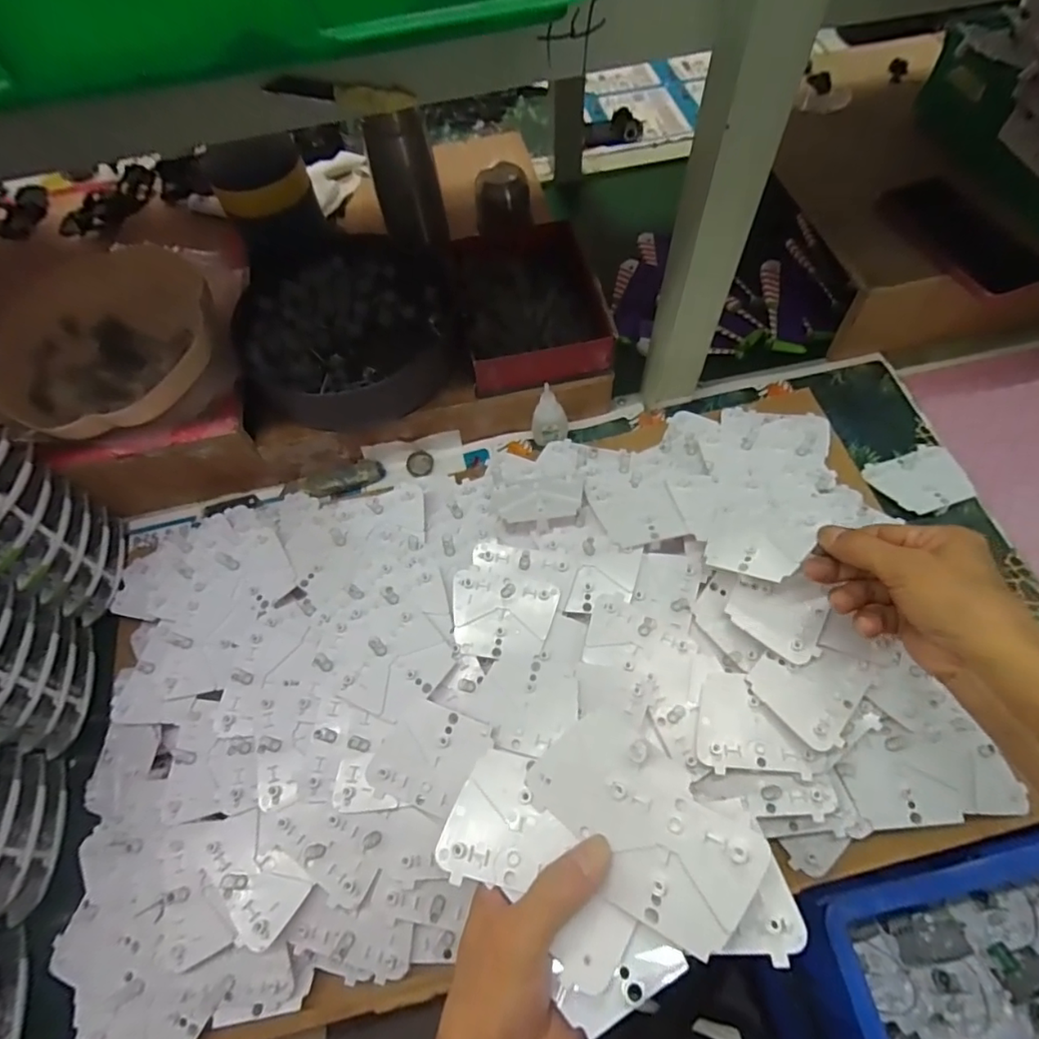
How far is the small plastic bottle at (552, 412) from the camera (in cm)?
54.6
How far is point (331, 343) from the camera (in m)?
0.530
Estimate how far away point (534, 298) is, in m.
0.535
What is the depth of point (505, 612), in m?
0.432
